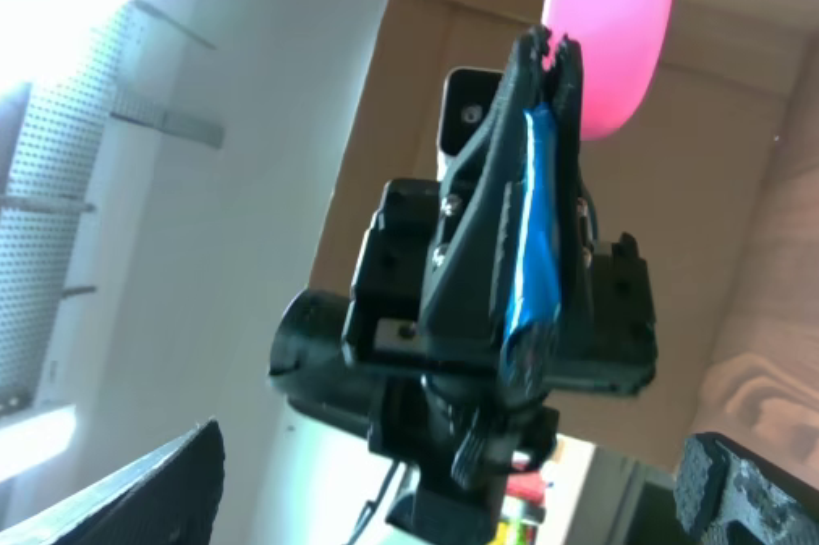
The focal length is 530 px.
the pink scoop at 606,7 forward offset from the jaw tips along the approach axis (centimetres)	7.0
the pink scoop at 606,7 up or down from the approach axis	up
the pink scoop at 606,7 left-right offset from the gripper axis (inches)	1.4 to the right
